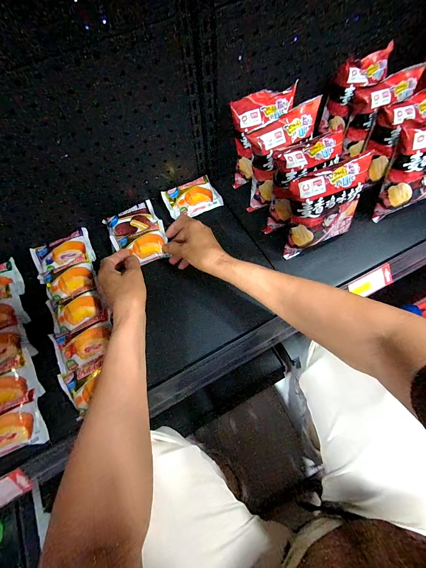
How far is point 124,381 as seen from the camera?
290 millimetres

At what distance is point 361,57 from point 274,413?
2.715ft

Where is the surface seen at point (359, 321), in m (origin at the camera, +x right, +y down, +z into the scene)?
(0.164, 0.042, 0.276)

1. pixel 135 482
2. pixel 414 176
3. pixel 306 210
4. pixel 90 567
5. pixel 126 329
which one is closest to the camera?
pixel 90 567

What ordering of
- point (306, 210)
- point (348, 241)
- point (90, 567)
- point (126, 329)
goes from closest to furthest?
1. point (90, 567)
2. point (126, 329)
3. point (306, 210)
4. point (348, 241)

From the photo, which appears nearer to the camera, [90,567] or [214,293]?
[90,567]

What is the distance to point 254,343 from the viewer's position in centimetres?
49.8

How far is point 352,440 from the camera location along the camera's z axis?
0.353 meters

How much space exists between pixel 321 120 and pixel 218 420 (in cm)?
76.0

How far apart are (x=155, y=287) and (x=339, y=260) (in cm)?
41.6

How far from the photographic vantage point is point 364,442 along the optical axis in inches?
13.50

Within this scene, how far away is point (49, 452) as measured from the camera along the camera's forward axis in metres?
0.388

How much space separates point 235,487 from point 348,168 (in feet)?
2.356

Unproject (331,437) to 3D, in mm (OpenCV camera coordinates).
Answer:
(178, 232, 373)

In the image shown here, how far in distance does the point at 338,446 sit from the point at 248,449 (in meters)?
0.358

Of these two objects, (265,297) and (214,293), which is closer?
(265,297)

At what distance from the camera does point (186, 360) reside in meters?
0.471

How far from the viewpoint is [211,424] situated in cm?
65.5

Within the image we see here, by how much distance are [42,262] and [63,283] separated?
0.084m

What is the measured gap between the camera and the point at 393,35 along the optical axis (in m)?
0.440

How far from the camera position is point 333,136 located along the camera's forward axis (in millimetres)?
393

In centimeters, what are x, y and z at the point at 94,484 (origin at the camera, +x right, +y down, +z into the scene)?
(-11.0, 18.5, 22.9)

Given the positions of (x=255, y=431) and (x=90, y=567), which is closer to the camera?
(x=90, y=567)
